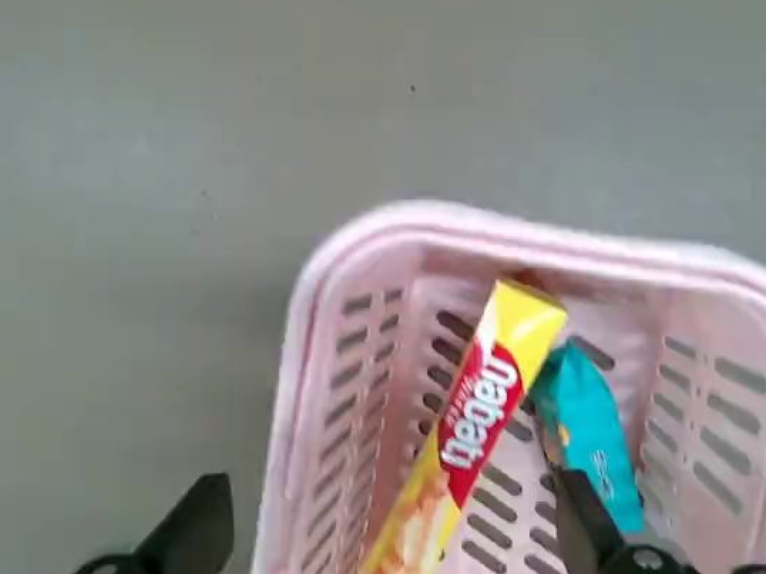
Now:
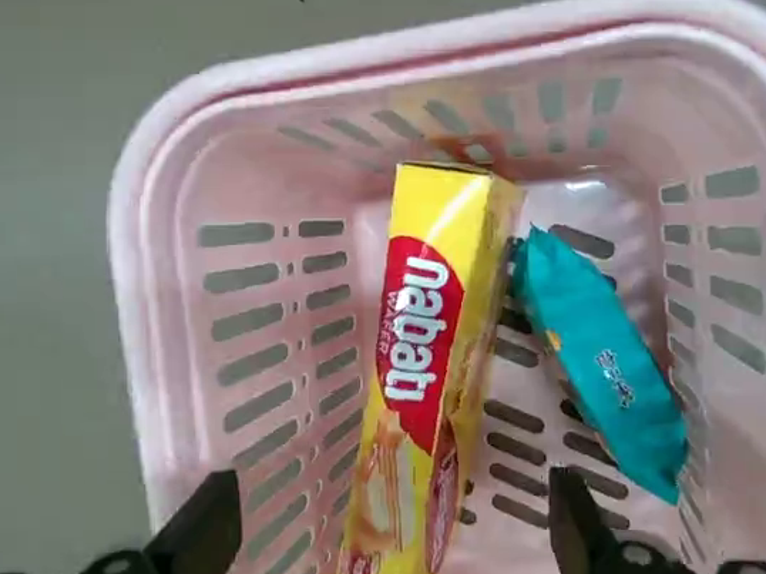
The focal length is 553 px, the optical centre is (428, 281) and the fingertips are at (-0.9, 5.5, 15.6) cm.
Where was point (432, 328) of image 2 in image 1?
[493, 415]
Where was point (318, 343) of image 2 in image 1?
[371, 391]
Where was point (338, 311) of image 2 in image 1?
[385, 364]
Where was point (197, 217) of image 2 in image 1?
[348, 293]
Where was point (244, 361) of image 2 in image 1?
[338, 407]
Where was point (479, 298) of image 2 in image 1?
[524, 394]
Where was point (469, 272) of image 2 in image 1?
[530, 379]
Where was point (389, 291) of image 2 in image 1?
[466, 378]
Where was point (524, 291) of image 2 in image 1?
[550, 390]
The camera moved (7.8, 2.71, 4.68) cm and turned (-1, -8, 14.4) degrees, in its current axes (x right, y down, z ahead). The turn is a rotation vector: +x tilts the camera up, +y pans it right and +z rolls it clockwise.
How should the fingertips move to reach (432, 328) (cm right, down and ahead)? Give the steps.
In image 1: (493, 415)
Lens distortion: small
With the camera's turn undone = (493, 415) rotated by (1, 8, -14.4) degrees = (603, 378)
Parallax in x = 603 − 432 = 171 px
Pixels from centre = 603 − 428 = 175 px
Depth = (focal length × move right − pixels from centre × move ahead) / parallax = (553 × 7.8 − 175 × 4.68) / 171 = (4313.4 − 819) / 171 = 3494.4 / 171 = 20.4 cm
Right of the camera = (x − centre x) × depth / focal length = (432 − 428) × 20.4 / 553 = 0.1 cm
Down from the camera = (y − centre y) × depth / focal length = (328 − 281) × 20.4 / 553 = 1.7 cm
Offset = (right, down, depth) − fingertips = (0.1, 1.7, 20.4) − (-0.9, 5.5, 15.6) = (1.0, -3.8, 4.8) cm
If I closed now, would that point be between the fingertips? no
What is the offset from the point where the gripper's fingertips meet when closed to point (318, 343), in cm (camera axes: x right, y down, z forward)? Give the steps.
In image 1: (371, 391)
Lens distortion: small
With the camera's turn undone = (371, 391) rotated by (1, 8, -14.4) degrees = (475, 382)
Parallax in x = 475 − 318 = 157 px
Pixels from centre = 475 − 428 = 47 px
Depth = (focal length × move right − pixels from centre × move ahead) / parallax = (553 × 7.8 − 47 × 4.68) / 157 = (4313.4 − 219.96) / 157 = 4093.44 / 157 = 26.1 cm
Right of the camera = (x − centre x) × depth / focal length = (318 − 428) × 26.1 / 553 = -5.2 cm
Down from the camera = (y − centre y) × depth / focal length = (343 − 281) × 26.1 / 553 = 2.9 cm
Offset = (right, down, depth) − fingertips = (-5.2, 2.9, 26.1) − (-0.9, 5.5, 15.6) = (-4.3, -2.6, 10.5) cm
If I closed now, would that point be between the fingertips? no
